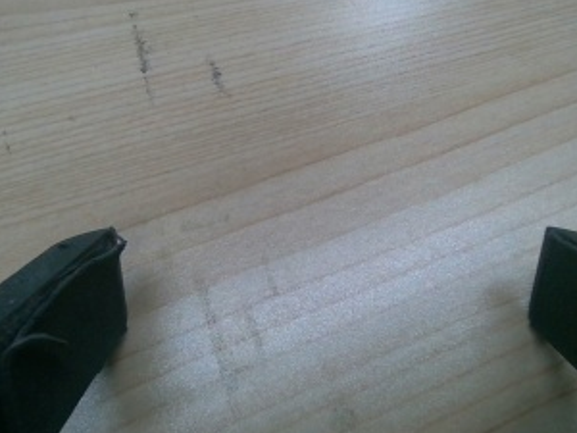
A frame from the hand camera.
I'm wondering how far pixel (285, 245) is from pixel (181, 272).
1) 1.6 centimetres 2) 1.0 centimetres 3) 2.7 centimetres 4) 0.6 centimetres
Answer: 3) 2.7 centimetres
Where along the depth axis is pixel (285, 245), counting from the camera?
1) 6.5 centimetres 2) 29.2 centimetres 3) 17.7 centimetres 4) 10.7 centimetres
Answer: 4) 10.7 centimetres
I'm checking: pixel (331, 158) further than 20 centimetres from the camera?
1) Yes 2) No
Answer: 2) No
